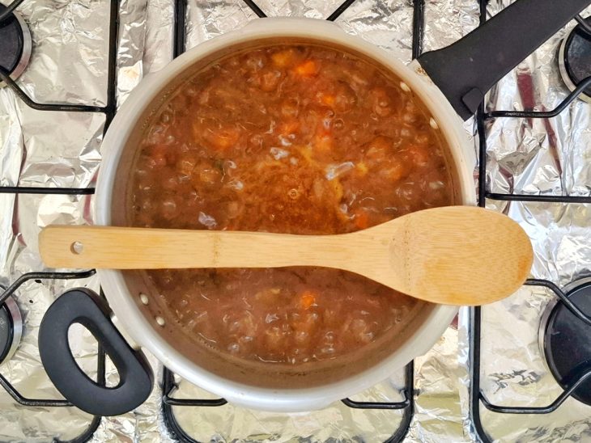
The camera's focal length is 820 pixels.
| estimated depth of the spot at pixel x=210, y=15 (cm) | 61.9 |
| the wooden spoon at pixel x=375, y=251 z distance from camera (cm) | 50.1 |
| the white pot at pixel x=152, y=328 observed depth (cm) | 52.8 |
| estimated 3D distance, the wooden spoon handle at pixel x=184, y=247 to the wooden spoon at pixel x=375, y=251 (cm) | 11.6 |
| the wooden spoon handle at pixel x=184, y=247 camera range (cm) | 49.4 |
